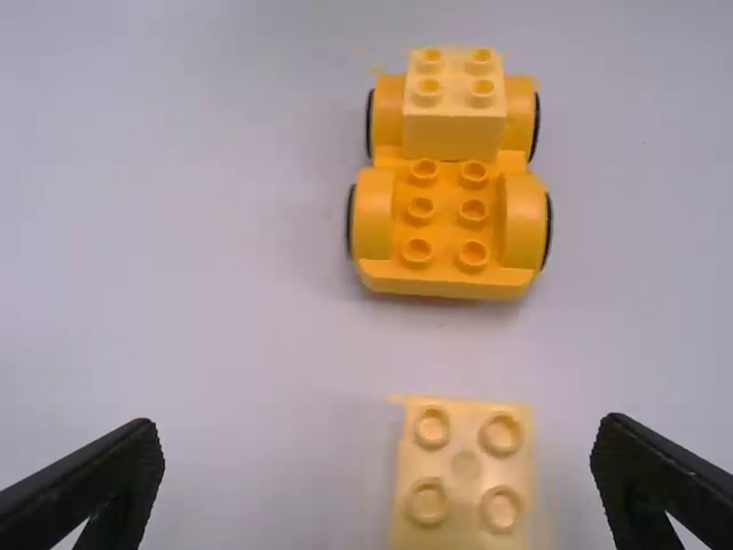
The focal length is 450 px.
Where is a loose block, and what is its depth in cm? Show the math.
Pixel: (466, 468)
Opposite edges: (395, 472), (531, 481)
Size in the image = √((531 - 395)² + (481 - 472)²) = 136 px
Physical size ≈ 3.1 cm
Depth = focal length · physical size / size in the image = 450 · 3.1 / 136 = 10.3 cm
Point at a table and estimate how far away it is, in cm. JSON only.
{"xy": [206, 287], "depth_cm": 15.8}
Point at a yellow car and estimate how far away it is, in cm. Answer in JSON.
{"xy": [447, 275], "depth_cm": 13.1}
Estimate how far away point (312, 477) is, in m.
0.123
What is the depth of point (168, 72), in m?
0.225
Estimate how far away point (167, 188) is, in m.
0.184
